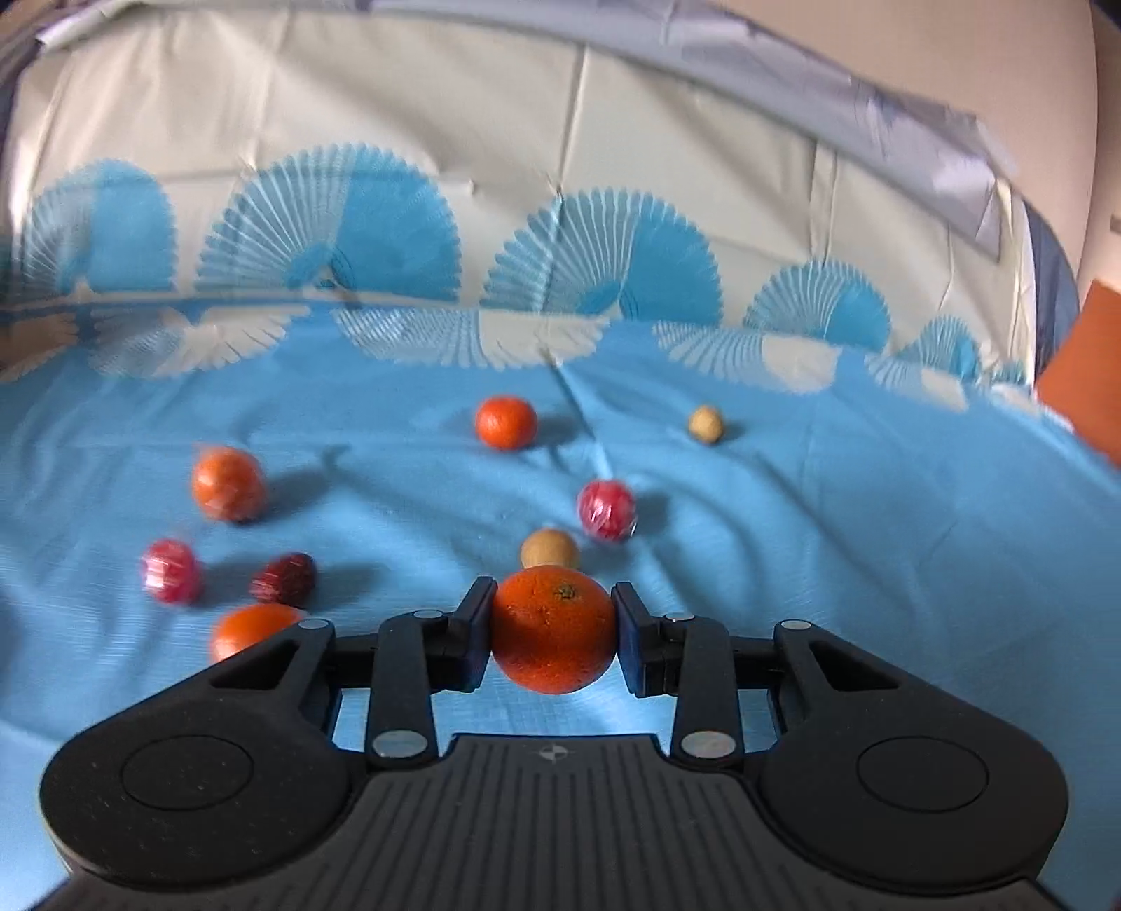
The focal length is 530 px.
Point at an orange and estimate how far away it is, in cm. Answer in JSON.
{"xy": [551, 618], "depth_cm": 11.5}
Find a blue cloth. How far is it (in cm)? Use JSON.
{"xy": [951, 542], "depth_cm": 29.6}
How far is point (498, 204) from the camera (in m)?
0.464
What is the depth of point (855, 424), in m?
0.440
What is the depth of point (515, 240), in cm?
48.2
